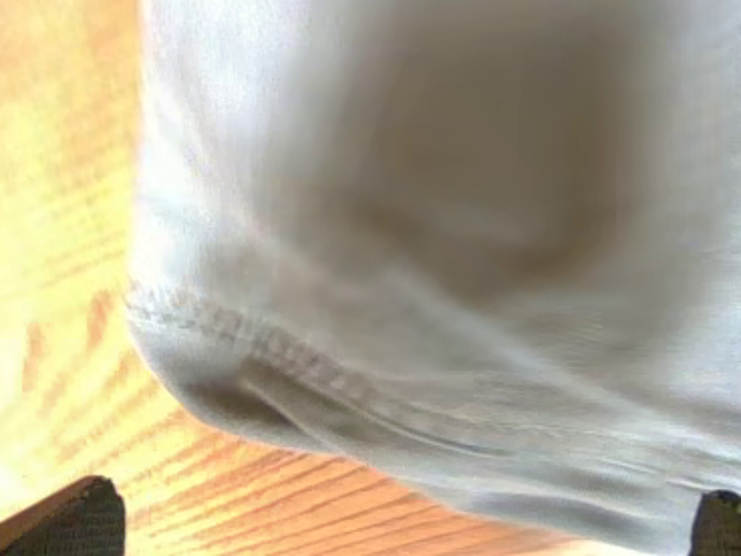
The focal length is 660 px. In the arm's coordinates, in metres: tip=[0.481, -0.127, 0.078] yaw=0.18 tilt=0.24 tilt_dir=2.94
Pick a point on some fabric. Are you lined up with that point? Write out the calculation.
Fabric: pixel (595, 214)
Where the gripper would land: (479, 303)
Error right in the picture ≈ 0.027 m
Error up in the picture ≈ 0.026 m
Picture right, in the arm's axes = (cos(yaw), sin(yaw)) = (cos(0.18), sin(0.18)) = (0.984, 0.179)
Picture up, in the arm's axes = (-sin(yaw), cos(yaw)) = (-0.179, 0.984)
Move = error right × picture right + error up × picture up = 0.027 × (0.984, 0.179) + 0.026 × (-0.179, 0.984) = (0.022, 0.030) m
New position = tip + move = (0.481, -0.127) + (0.022, 0.030) = (0.503, -0.097) m
Length of the move = √(0.022² + 0.030²) = 0.037 m
Lined up (within 0.02 m)? 0.037 ≥ 0.02, so no
